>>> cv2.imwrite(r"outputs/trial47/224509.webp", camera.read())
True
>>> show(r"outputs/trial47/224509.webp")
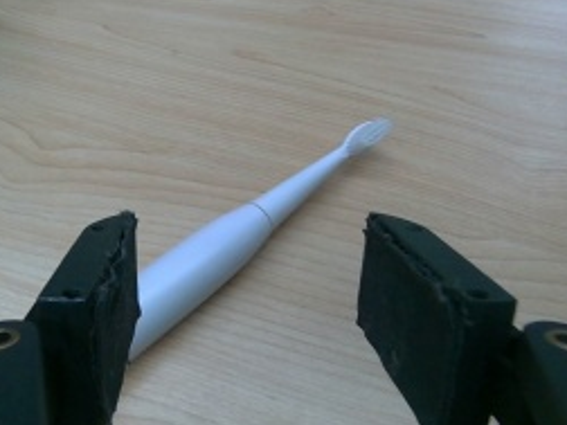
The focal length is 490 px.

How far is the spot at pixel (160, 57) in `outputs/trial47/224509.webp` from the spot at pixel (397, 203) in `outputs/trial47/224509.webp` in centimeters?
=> 16.5
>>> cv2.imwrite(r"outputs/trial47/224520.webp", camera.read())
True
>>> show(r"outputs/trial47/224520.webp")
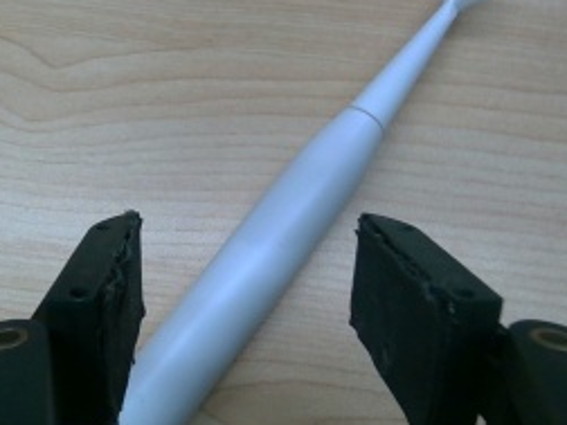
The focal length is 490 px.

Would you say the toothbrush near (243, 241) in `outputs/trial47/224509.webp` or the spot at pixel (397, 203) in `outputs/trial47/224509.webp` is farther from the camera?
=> spot at pixel (397, 203) in `outputs/trial47/224509.webp`
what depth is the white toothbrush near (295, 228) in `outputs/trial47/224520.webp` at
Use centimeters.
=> 15.7
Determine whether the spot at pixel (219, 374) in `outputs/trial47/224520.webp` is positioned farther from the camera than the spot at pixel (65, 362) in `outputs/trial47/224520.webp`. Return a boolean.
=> True
